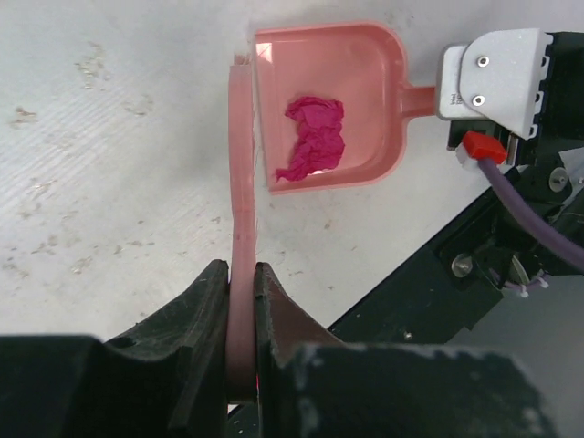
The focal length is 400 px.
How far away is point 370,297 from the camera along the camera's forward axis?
0.460m

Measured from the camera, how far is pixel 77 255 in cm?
33.7

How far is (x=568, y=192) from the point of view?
0.522 metres

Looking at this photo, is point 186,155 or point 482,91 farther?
point 186,155

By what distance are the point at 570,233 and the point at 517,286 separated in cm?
17.3

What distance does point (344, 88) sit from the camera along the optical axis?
0.375 meters

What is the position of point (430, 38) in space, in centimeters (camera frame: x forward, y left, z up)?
(42.1, -14.1, 18.6)

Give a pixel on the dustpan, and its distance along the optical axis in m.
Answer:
[359, 73], 0.378 m

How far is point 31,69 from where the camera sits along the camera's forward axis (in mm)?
297

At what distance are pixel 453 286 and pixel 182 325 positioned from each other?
0.473 meters

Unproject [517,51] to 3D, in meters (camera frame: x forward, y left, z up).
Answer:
(0.216, -0.117, 0.087)

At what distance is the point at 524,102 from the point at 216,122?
239mm

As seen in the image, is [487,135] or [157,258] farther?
[157,258]

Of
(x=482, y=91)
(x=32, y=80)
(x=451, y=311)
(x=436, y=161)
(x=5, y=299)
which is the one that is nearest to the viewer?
(x=482, y=91)

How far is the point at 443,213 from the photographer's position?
1.551 ft

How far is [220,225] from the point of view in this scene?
0.380m

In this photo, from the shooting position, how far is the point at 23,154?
1.005 feet

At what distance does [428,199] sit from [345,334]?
0.590ft
